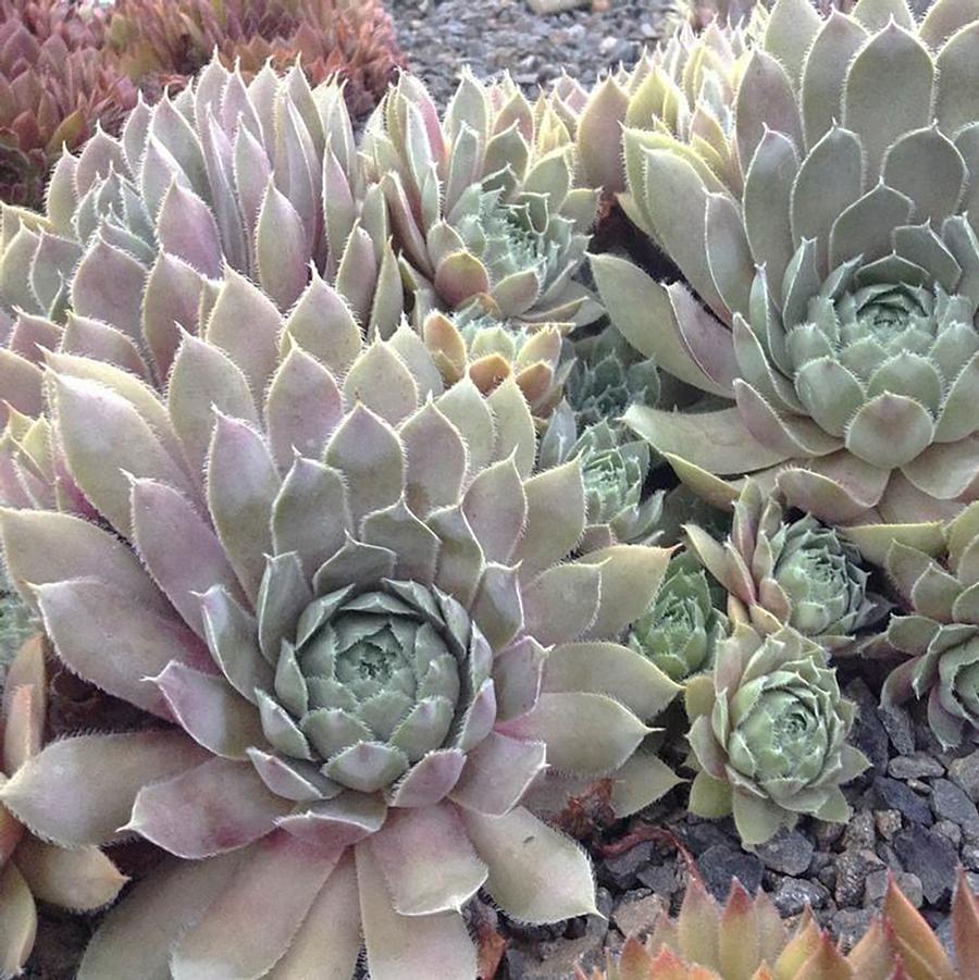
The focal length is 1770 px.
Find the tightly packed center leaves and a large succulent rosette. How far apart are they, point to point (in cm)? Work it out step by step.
Tightly packed center leaves: at (381, 684), depth ~ 29.5 cm
Large succulent rosette: at (485, 200), depth ~ 37.4 cm
Difference across the image ~ 9.5 cm
Depth difference = 37.4 - 29.5 = 7.9 cm
Distance = sqrt(difference across the image**2 + depth difference**2) = sqrt(9.5**2 + 7.9**2) = 12.4 cm
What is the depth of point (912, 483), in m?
0.35
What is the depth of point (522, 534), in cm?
31.5
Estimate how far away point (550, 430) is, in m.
0.35
